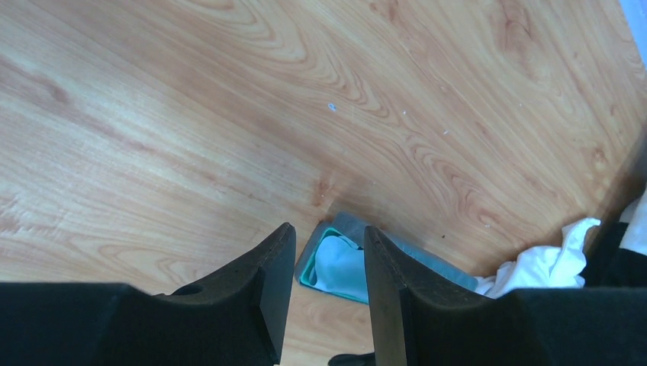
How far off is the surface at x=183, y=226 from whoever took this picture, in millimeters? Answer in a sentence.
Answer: The estimated depth of the surface at x=183, y=226 from the camera is 271 mm.
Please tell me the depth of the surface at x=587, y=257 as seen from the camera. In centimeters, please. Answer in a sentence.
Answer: In this image, the depth of the surface at x=587, y=257 is roughly 58.6 cm.
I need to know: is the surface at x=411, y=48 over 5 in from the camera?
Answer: yes
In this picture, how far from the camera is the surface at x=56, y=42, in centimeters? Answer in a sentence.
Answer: The surface at x=56, y=42 has a depth from the camera of 20.5 cm.
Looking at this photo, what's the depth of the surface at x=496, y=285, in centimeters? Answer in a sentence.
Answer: The distance from the camera to the surface at x=496, y=285 is 44.7 cm.
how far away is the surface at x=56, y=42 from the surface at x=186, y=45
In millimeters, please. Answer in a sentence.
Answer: The real-world distance between the surface at x=186, y=45 and the surface at x=56, y=42 is approximately 76 mm.
